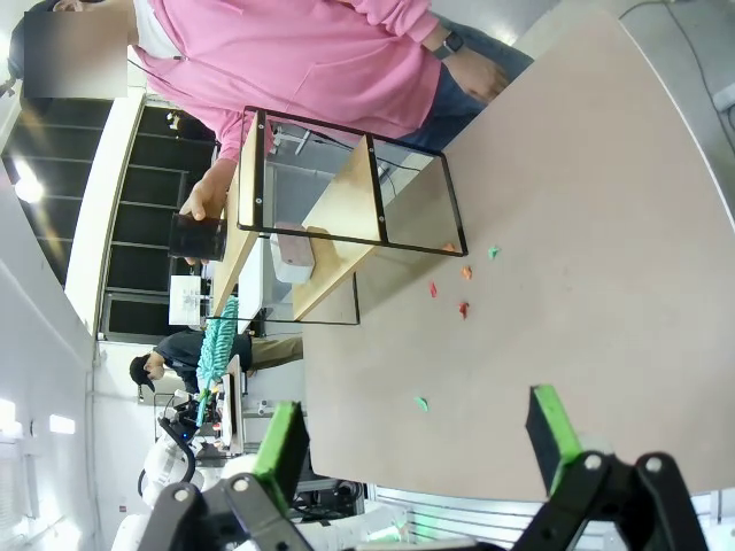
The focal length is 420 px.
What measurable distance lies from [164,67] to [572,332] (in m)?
0.85

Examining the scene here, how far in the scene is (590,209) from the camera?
437mm

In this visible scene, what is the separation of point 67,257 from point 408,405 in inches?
169.97

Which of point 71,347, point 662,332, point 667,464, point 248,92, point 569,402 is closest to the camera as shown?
point 667,464

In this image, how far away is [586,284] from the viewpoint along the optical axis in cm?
44.1

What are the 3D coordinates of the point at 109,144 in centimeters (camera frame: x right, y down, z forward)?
(-288.5, -166.0, 404.2)

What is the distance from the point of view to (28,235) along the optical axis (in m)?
2.49

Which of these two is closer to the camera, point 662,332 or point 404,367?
point 662,332

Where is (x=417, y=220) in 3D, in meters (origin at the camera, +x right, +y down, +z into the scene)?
(0.109, -0.127, 0.783)

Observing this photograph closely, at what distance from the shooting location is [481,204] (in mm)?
624

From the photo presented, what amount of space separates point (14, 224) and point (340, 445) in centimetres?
287.8

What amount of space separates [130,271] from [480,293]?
14.146 ft

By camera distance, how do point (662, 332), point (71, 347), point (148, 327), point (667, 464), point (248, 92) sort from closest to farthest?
1. point (667, 464)
2. point (662, 332)
3. point (248, 92)
4. point (71, 347)
5. point (148, 327)

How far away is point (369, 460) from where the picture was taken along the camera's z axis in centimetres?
88.8

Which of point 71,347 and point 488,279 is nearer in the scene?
point 488,279

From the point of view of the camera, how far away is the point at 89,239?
378.6cm

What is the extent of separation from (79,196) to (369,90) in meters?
4.43

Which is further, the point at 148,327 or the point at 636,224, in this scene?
the point at 148,327

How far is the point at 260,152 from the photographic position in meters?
0.53

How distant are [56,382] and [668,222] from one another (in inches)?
161.82

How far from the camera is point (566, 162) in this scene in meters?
0.47

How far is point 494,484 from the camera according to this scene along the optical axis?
540 millimetres

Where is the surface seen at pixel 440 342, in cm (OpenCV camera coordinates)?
(13.8, 9.4, 70.4)
